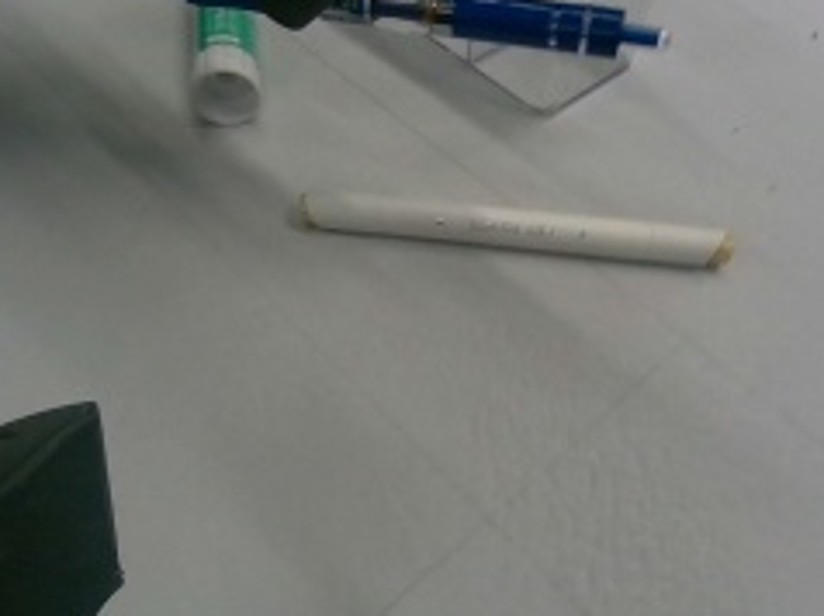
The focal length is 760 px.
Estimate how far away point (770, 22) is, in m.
0.336
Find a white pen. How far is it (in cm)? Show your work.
Position in the image: (514, 230)
Edge pixels: (299, 206), (732, 252)
Apparent size = √((732 - 299)² + (252 - 206)²) = 435 px
Real size ≈ 14.6 cm
Distance = focal length × real size / apparent size = 760 × 14.6 / 435 = 25.5 cm
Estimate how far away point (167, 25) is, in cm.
31.6
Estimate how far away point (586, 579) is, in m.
0.200
